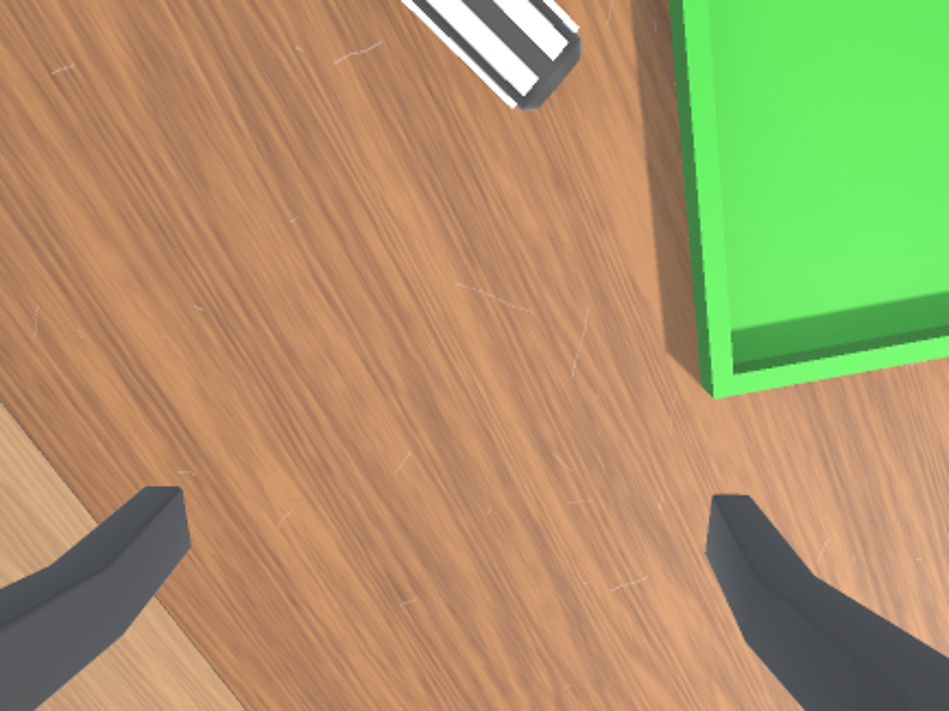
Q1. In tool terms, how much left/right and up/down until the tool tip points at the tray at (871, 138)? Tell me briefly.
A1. Slide 11.4 cm right and 5.8 cm up.

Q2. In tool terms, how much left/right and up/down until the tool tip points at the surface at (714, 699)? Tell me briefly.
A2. Slide 8.7 cm right and 14.1 cm down.

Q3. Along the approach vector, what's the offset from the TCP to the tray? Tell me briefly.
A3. Approx. 12.6 cm.

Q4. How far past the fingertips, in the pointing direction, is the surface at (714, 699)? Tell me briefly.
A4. About 12.3 cm.

